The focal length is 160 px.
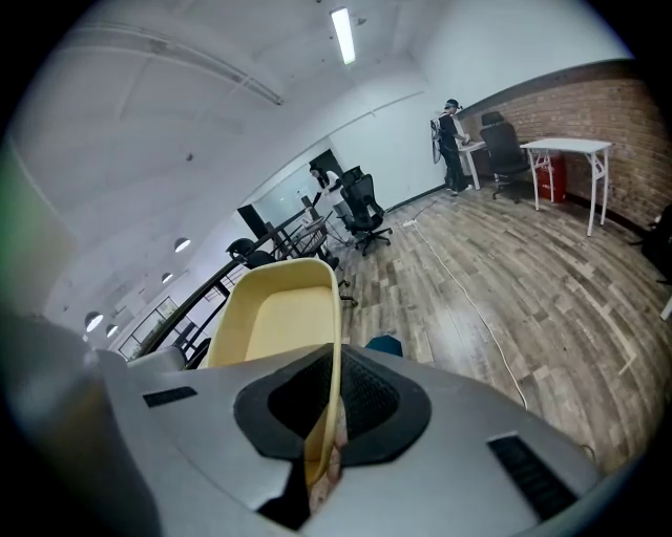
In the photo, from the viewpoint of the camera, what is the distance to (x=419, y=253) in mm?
1710

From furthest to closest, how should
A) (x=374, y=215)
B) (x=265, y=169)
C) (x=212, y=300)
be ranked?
1. (x=212, y=300)
2. (x=265, y=169)
3. (x=374, y=215)

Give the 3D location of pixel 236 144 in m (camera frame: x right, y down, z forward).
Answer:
(-2.517, -2.984, 2.891)

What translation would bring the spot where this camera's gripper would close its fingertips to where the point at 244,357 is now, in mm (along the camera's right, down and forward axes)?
(-90, 39, 26)

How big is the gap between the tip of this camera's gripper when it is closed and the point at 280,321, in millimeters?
65

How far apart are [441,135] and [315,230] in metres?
2.779

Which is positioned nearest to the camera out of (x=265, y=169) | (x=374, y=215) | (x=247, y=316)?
(x=247, y=316)

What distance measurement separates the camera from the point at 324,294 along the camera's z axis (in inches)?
5.85

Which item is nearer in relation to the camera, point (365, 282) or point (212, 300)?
point (365, 282)

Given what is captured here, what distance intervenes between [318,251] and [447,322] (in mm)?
1132

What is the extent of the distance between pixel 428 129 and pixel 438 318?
3643 millimetres

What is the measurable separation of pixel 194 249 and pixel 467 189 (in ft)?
25.871

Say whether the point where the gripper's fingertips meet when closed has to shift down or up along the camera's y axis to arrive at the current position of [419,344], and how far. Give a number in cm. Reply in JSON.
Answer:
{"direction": "down", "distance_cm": 46.5}

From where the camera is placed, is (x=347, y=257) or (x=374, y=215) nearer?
(x=374, y=215)

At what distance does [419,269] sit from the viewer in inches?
59.30

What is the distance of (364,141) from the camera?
2781mm

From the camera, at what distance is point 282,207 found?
213.25 inches

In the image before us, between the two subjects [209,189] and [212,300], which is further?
[212,300]

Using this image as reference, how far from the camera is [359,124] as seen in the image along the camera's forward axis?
8.550 ft

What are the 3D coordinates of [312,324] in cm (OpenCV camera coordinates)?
(-2.5, 5.3, 13.9)

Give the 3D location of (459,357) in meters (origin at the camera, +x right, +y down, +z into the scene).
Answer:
(0.691, 0.527, 0.717)

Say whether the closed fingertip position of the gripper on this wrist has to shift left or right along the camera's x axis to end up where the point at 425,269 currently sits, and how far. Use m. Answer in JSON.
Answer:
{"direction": "right", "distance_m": 0.854}

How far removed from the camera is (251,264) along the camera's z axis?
1.151 meters

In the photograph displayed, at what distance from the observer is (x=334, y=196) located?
2.311 meters

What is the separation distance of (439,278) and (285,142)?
12.820 feet

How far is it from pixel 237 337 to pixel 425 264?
1686mm

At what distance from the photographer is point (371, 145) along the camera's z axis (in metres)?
2.806
